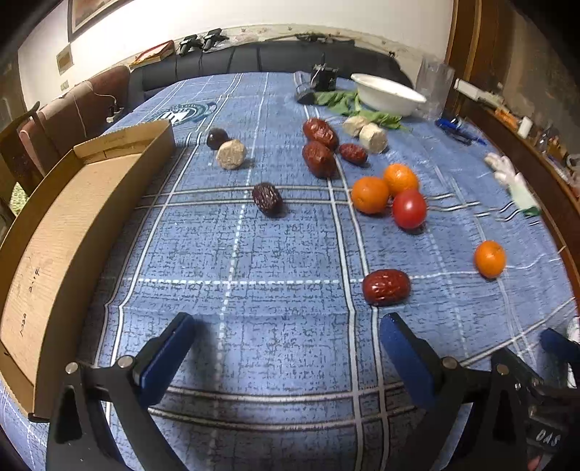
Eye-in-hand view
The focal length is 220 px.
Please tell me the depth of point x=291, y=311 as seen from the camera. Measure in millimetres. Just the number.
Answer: 118
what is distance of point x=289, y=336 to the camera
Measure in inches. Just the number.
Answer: 4.3
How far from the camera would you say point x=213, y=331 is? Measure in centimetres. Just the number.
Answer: 11.0
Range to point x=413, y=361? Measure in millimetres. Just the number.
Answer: 70
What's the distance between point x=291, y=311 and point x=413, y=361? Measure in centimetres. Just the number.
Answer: 6.8
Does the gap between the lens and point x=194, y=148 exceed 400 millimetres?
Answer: No
